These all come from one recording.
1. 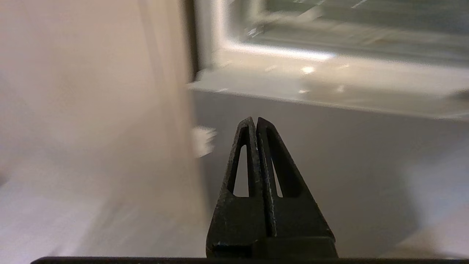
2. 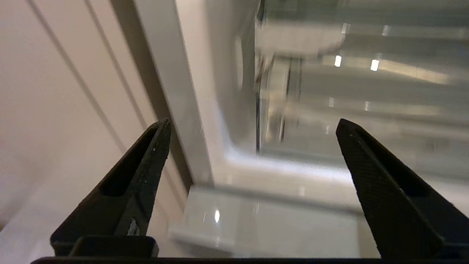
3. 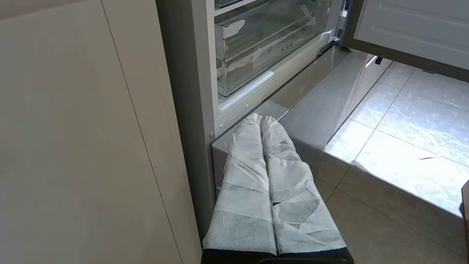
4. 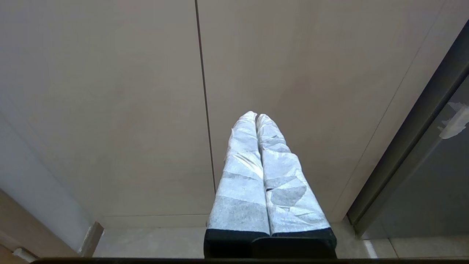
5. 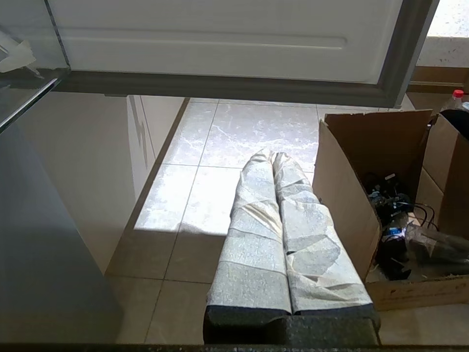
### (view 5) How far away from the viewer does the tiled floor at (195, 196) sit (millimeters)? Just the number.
1291

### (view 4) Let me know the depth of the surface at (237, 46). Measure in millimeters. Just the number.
511

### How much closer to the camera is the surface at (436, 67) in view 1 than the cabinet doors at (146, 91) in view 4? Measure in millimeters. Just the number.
199

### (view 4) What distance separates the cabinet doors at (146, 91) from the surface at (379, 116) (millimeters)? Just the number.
649

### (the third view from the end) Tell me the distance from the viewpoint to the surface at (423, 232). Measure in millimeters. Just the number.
1149

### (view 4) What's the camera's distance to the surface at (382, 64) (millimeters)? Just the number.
572

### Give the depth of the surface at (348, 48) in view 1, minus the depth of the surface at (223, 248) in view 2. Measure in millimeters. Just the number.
151

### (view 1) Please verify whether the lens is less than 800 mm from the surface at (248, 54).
Yes.

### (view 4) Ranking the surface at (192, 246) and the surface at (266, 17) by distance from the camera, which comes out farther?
surface at (192, 246)

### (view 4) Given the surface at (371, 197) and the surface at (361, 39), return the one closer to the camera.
surface at (361, 39)

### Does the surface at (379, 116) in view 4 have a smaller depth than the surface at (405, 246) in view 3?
Yes.

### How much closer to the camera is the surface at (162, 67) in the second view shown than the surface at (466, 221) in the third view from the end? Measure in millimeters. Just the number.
979

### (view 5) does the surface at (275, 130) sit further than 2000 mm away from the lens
No.

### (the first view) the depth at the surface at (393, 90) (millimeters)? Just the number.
399

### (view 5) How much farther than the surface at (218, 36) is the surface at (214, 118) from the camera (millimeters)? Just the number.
1393

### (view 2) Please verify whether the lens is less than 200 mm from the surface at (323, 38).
Yes.

